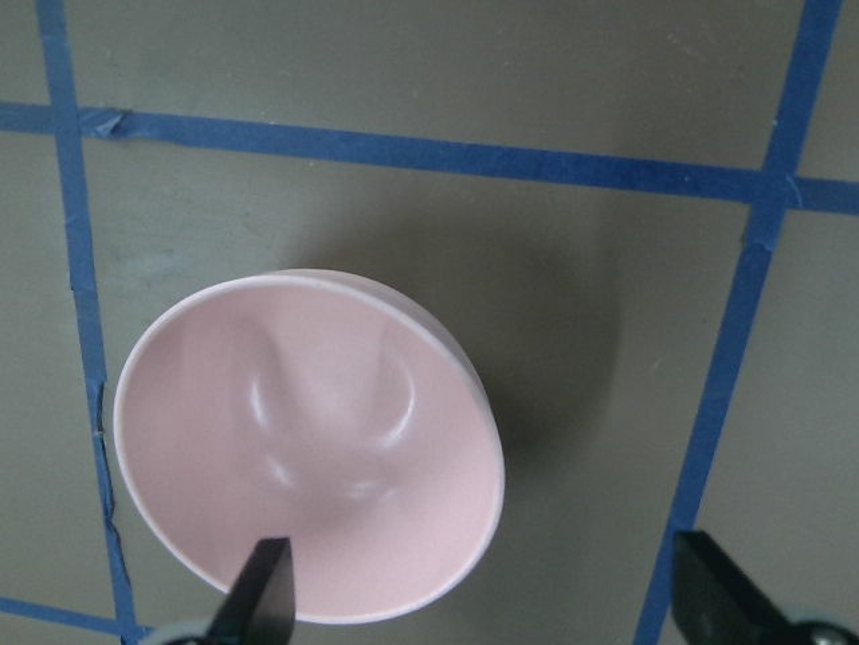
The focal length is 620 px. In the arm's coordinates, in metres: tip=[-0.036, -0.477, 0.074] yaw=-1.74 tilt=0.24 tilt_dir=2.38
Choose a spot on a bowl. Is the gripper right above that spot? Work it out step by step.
Bowl: pixel (299, 403)
Spot straight below the gripper: (483, 500)
Error right in the image ≈ -0.072 m
Error up in the image ≈ 0.005 m
Image right, in the arm's axes = (cos(yaw), sin(yaw)) = (cos(-1.74), sin(-1.74)) = (-0.168, -0.986)
Image up, in the arm's axes = (-sin(yaw), cos(yaw)) = (0.986, -0.168)
Move = error right * image right + error up * image up = -0.072 * (-0.168, -0.986) + 0.005 * (0.986, -0.168) = (0.017, 0.070) m
Target = tip + move = (-0.036, -0.477) + (0.017, 0.070) = (-0.019, -0.407) m
Distance to move = sqrt(0.017^2 + 0.070^2) = 0.072 m
Lined up (within 0.02 m)? 0.072 >= 0.02, so no
